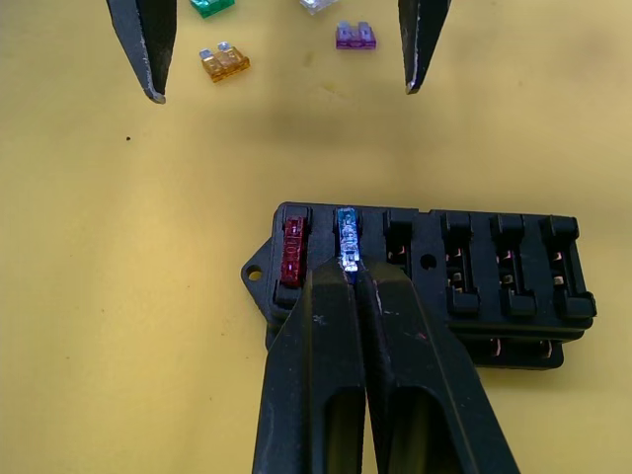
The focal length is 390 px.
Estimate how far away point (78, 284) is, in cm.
12.5
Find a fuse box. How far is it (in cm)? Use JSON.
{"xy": [434, 280], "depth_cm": 11.3}
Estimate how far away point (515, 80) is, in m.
0.172
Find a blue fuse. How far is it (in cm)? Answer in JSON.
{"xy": [346, 241], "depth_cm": 10.9}
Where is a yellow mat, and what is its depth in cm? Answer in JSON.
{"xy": [118, 295], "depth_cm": 12.4}
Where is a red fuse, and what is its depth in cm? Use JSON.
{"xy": [293, 251], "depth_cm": 11.0}
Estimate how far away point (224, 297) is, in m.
0.125
